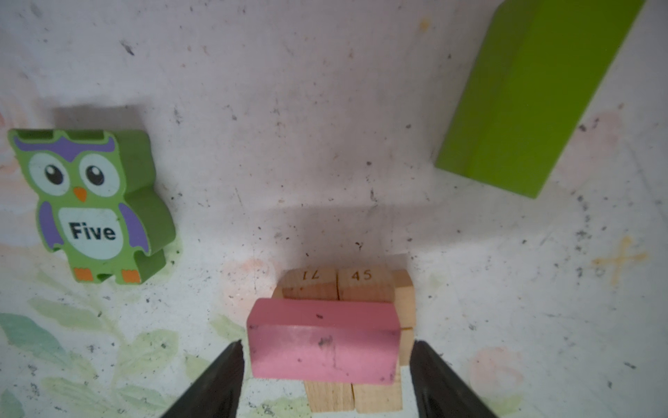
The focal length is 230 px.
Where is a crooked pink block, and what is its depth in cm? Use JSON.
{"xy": [311, 340], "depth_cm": 9.1}
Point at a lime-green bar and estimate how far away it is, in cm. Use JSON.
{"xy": [550, 44], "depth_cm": 7.1}
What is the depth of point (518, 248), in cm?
12.3
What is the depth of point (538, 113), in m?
0.077
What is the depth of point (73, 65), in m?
0.105
